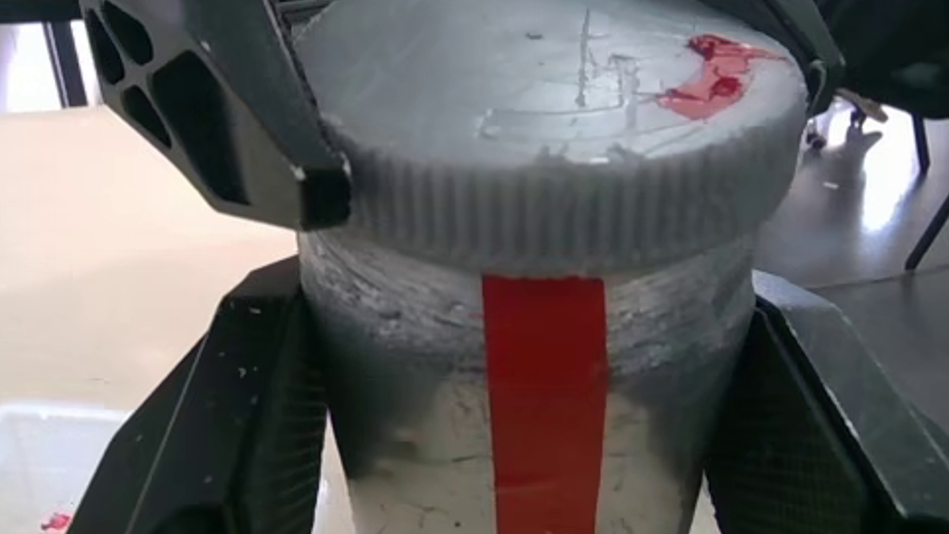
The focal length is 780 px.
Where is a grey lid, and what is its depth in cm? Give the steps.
Location: (518, 133)
Opposite edges: (325, 122), (802, 122)
Size in the image = 802 - 325 = 477 px
True size ~ 3.9 cm
Distance from the camera = focal length * true size / size in the image = 780 * 3.9 / 477 = 6.4 cm
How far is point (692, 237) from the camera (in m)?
0.061
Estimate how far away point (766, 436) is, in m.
0.071
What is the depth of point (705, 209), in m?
0.060
